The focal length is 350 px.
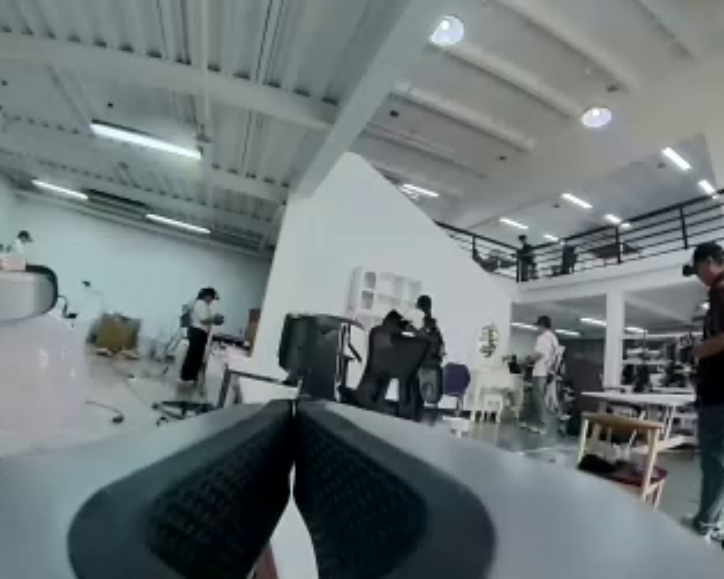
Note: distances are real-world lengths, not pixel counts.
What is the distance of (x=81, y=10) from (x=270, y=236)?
4.255 meters

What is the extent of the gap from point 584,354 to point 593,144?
483.4cm

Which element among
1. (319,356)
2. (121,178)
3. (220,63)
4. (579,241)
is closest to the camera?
(220,63)

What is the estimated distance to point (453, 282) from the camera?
5.568 meters

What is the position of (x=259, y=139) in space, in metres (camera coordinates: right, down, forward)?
(-1.001, -1.485, 3.134)

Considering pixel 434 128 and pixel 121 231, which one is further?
pixel 434 128

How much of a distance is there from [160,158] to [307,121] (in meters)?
2.456

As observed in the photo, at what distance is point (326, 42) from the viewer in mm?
1860

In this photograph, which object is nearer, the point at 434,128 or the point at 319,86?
the point at 319,86

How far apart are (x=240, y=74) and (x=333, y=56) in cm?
76.5

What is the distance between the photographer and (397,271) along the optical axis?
5.132 m

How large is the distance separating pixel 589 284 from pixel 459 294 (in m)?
2.993

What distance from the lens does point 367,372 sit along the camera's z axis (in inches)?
105.29

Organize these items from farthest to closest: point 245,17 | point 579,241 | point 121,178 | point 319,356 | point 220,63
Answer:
1. point 579,241
2. point 121,178
3. point 319,356
4. point 220,63
5. point 245,17

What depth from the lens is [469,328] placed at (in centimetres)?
562.1

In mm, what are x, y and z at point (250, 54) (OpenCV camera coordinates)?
(-738, -1624, 1974)

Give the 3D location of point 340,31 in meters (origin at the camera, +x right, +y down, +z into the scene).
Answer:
(-0.082, -1.559, 1.762)

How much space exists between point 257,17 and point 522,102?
697.4 centimetres

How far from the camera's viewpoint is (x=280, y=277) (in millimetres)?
3767

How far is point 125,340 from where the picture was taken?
5.055m

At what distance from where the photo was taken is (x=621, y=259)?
6.283 meters

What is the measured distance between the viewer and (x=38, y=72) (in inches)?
79.57

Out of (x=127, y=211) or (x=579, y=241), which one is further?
(x=579, y=241)
